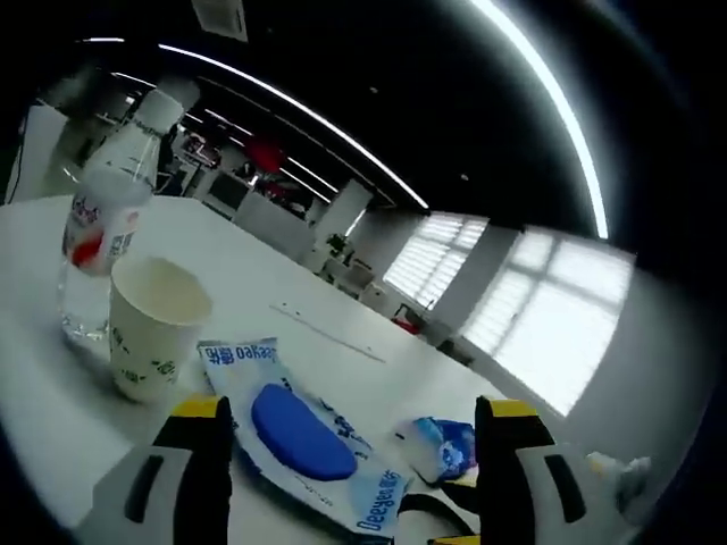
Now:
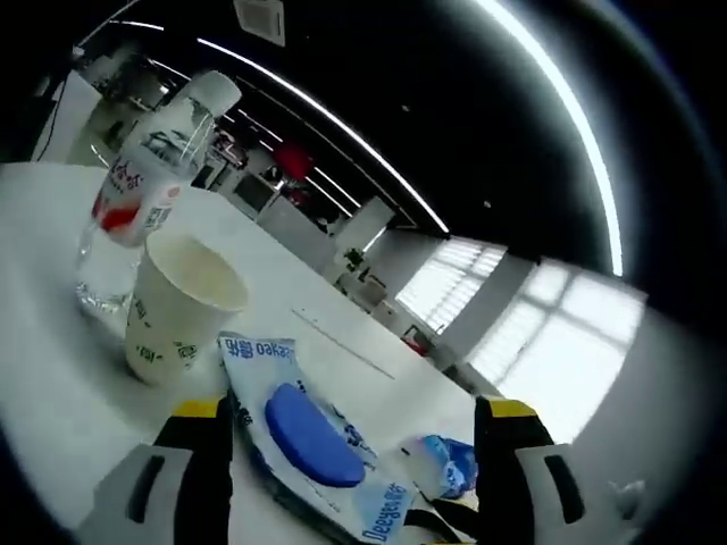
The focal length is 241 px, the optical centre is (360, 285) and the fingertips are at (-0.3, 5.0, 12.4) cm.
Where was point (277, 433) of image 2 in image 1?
[264, 433]
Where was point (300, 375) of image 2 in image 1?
[284, 372]
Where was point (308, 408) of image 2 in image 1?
[295, 405]
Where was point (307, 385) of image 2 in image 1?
[292, 382]
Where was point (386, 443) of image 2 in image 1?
[380, 429]
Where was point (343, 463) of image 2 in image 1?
[334, 456]
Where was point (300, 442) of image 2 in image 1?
[288, 440]
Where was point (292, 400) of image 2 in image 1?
[278, 399]
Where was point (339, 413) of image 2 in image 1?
[327, 406]
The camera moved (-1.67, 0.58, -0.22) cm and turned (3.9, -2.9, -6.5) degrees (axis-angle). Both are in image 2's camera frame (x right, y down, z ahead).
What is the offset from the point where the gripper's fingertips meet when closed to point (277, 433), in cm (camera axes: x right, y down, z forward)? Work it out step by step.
Match in image 1: (264, 433)
Lens distortion: too large to triangulate
Estimated depth ≈ 14.0 cm
Right of the camera ≈ -5.9 cm
Down from the camera ≈ 10.4 cm
From the fingertips = (right, down, depth) - fingertips = (-5.9, 10.4, 14.0) - (-0.3, 5.0, 12.4) = (-5.6, 5.4, 1.6) cm
Between the fingers? no
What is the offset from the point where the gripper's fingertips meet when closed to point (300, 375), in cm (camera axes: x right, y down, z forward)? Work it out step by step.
Match in image 1: (284, 372)
Lens distortion: too large to triangulate
Estimated depth ≈ 24.1 cm
Right of the camera ≈ -6.4 cm
Down from the camera ≈ 9.6 cm
From the fingertips = (right, down, depth) - fingertips = (-6.4, 9.6, 24.1) - (-0.3, 5.0, 12.4) = (-6.1, 4.6, 11.7) cm
Between the fingers? no
